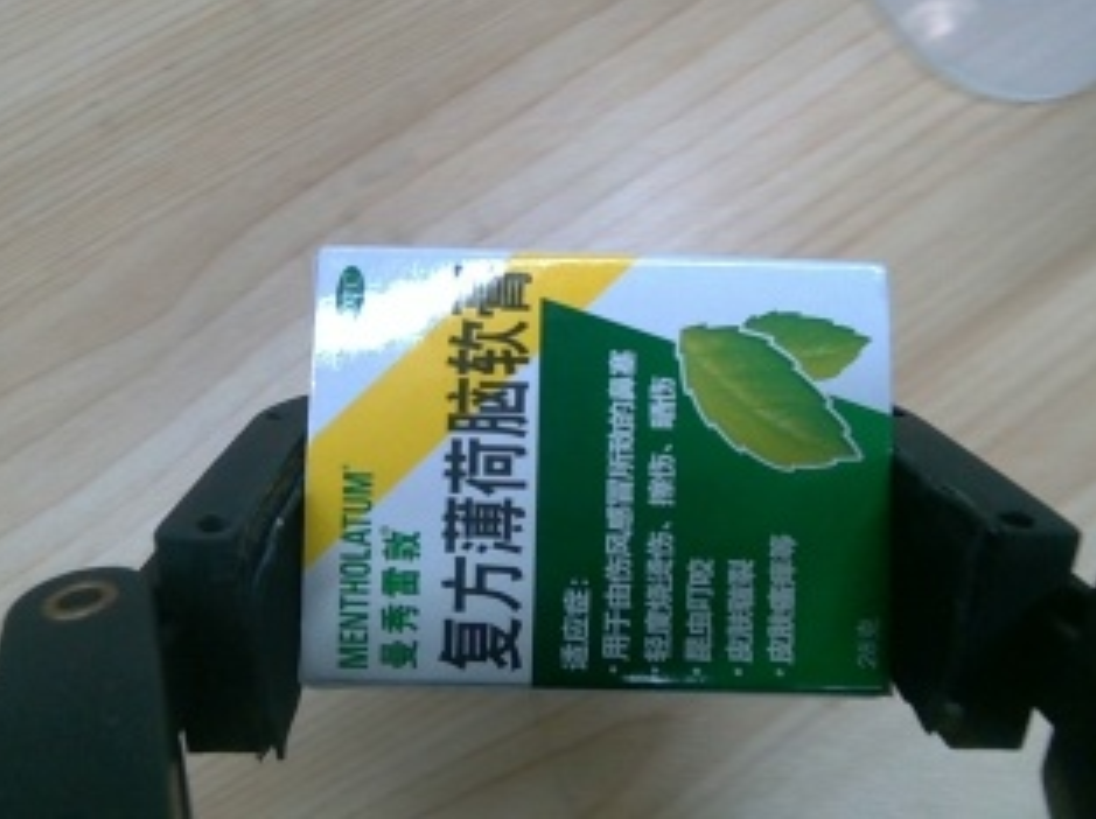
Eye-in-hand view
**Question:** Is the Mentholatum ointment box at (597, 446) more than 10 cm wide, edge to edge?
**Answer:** No.

